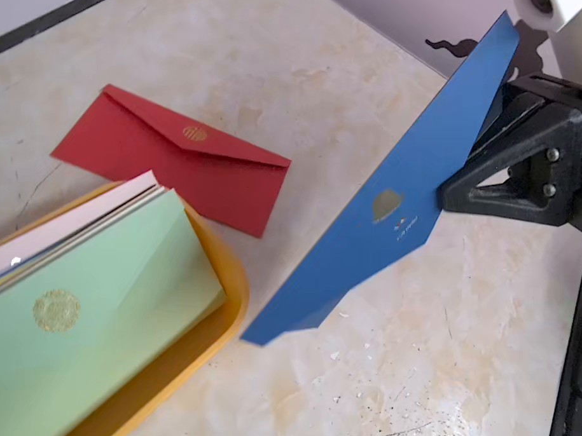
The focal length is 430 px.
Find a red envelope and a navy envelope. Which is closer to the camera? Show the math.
Red envelope: pixel (130, 137), depth ≈ 46.0 cm
Navy envelope: pixel (380, 227), depth ≈ 24.6 cm
Comparison: 24.6 < 46.0
Closer: navy envelope
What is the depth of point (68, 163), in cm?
42.6
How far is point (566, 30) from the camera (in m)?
0.222
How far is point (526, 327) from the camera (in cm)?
50.7
